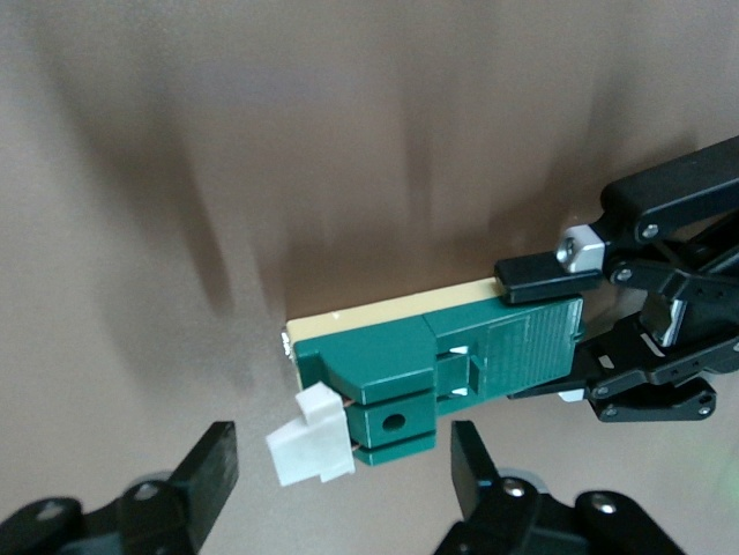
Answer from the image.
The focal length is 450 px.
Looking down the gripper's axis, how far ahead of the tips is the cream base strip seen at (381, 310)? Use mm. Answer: approximately 27 millimetres
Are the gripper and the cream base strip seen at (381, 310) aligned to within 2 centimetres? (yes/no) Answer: no
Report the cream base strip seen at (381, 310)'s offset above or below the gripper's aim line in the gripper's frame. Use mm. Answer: 44 millimetres up
